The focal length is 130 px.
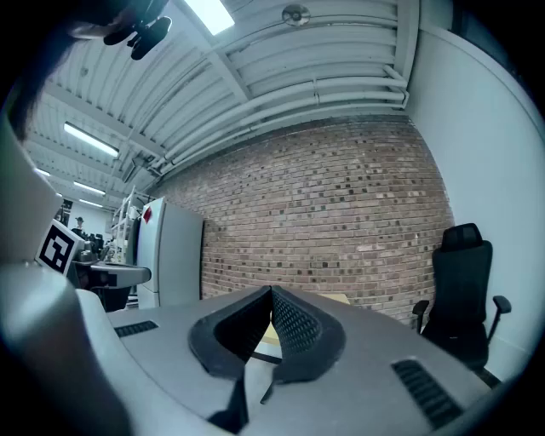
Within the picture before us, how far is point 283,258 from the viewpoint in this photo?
1.082m

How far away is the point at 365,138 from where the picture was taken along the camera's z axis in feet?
3.292

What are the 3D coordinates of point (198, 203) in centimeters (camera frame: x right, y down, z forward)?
(-103.2, -27.7, 163.8)

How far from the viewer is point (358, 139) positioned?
1.033 metres

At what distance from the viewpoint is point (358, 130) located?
1043 millimetres

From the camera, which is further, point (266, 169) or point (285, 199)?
point (266, 169)

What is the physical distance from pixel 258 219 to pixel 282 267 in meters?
0.508

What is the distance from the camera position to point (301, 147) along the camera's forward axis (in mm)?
1238

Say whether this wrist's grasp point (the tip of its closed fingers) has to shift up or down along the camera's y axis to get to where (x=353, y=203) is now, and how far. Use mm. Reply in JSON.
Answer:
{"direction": "up", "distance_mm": 219}

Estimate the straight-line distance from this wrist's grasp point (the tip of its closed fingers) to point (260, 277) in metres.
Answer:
1.115

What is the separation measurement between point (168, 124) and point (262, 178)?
1.939 meters

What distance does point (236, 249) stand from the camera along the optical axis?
1266 millimetres

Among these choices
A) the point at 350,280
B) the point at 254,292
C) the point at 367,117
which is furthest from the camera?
the point at 367,117

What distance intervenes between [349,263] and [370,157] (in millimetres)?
984

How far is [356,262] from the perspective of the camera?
2.852 feet

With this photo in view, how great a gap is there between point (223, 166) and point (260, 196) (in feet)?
2.635

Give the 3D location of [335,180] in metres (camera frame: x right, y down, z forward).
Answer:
(0.563, -0.383, 1.048)

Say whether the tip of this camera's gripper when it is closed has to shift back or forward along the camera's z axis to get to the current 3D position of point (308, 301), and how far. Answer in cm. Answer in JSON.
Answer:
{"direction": "back", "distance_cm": 2.9}

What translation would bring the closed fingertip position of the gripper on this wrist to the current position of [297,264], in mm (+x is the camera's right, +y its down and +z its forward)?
(213, 292, 925)

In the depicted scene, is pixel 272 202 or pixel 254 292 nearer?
pixel 254 292

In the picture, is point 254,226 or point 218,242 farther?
point 218,242

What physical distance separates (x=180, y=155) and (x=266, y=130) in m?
1.453

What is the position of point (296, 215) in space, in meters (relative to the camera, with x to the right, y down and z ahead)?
(0.211, -0.070, 1.117)

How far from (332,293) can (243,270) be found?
81.6 cm

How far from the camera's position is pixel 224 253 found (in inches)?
51.76

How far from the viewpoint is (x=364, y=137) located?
3.318 ft

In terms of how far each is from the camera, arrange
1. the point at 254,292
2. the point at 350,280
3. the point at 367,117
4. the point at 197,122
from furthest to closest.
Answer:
the point at 197,122 > the point at 367,117 > the point at 350,280 > the point at 254,292
